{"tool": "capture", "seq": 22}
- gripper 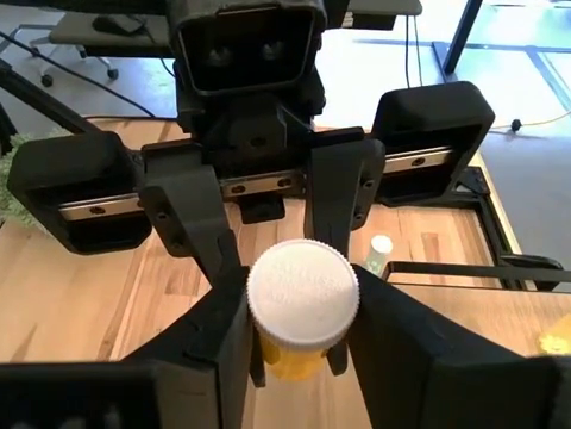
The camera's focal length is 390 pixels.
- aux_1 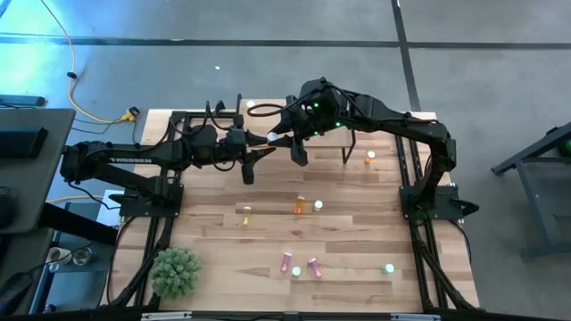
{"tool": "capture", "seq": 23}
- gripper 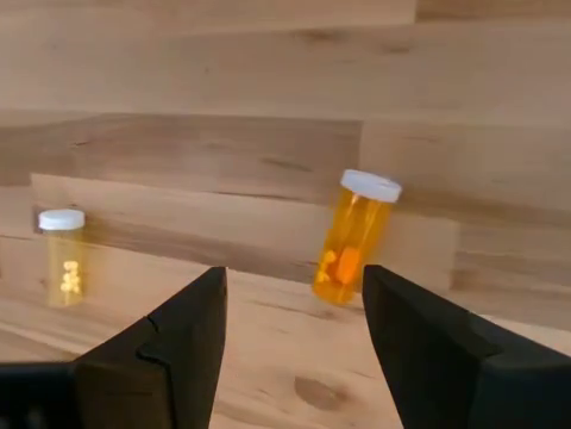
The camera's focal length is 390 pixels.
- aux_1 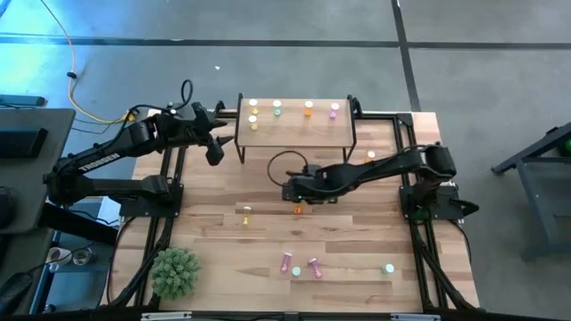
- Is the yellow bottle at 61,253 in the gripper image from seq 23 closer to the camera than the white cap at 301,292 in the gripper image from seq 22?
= no
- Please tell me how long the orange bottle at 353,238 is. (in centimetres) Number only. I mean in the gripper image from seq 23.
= 6.8
